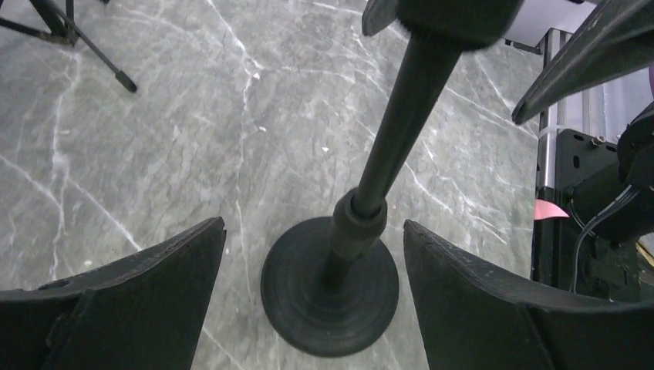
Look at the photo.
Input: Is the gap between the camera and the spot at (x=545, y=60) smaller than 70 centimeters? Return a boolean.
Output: true
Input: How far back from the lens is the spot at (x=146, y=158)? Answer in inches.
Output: 12.2
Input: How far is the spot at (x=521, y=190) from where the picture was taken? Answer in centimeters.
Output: 33.2
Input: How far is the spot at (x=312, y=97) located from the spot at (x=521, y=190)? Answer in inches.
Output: 9.3
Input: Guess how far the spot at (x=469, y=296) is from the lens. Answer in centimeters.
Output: 8.0
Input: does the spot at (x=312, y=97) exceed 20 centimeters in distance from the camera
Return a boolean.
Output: true
